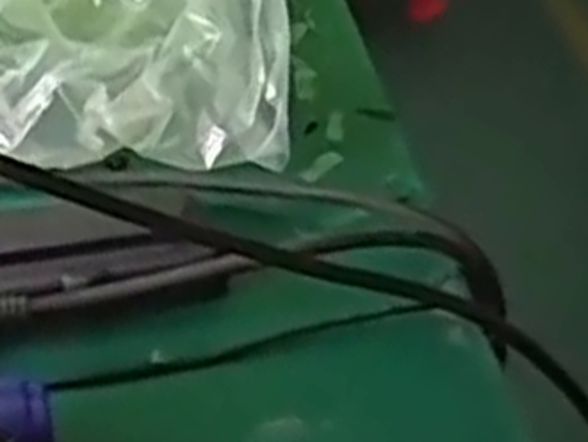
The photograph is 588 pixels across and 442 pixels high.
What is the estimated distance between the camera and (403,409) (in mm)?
479

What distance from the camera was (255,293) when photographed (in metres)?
0.517

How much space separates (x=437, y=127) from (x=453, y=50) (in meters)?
0.123

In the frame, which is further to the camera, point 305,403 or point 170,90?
point 170,90

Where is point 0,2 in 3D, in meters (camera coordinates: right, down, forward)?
(-0.132, -0.098, 0.594)

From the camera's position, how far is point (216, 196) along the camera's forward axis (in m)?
0.555

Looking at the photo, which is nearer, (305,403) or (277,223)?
(305,403)

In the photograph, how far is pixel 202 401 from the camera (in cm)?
47.7

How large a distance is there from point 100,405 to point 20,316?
0.042 m

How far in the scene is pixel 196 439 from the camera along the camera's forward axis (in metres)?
0.470

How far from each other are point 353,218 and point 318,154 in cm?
5.1

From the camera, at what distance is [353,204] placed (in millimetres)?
549

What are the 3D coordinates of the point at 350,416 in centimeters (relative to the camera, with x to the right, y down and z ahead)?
(1.9, 6.8, 47.5)

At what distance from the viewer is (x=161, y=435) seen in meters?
0.470

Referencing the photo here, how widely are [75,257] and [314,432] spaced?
0.109 meters

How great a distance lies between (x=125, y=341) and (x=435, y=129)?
1203 mm

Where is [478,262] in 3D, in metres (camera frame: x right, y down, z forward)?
(0.073, 0.016, 0.535)

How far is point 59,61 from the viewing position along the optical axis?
530 mm

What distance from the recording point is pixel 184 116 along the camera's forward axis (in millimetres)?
556

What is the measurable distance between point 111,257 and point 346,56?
0.186 m

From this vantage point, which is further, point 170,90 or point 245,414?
point 170,90
